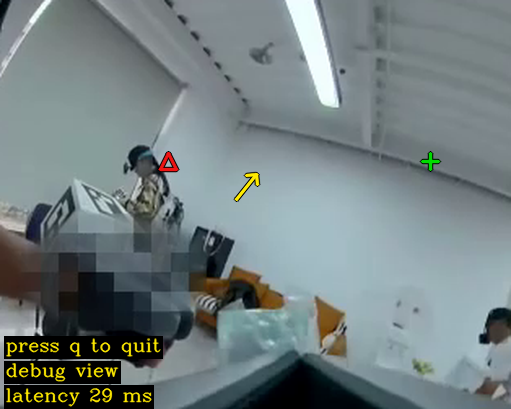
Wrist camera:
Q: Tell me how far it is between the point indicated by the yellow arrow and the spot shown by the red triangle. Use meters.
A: Roughly 1.18 meters.
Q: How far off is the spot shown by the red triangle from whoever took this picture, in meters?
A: Roughly 3.08 meters.
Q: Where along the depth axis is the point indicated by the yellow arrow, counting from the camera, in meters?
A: Roughly 3.52 meters.
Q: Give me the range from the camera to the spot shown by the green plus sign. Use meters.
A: Roughly 2.40 meters.
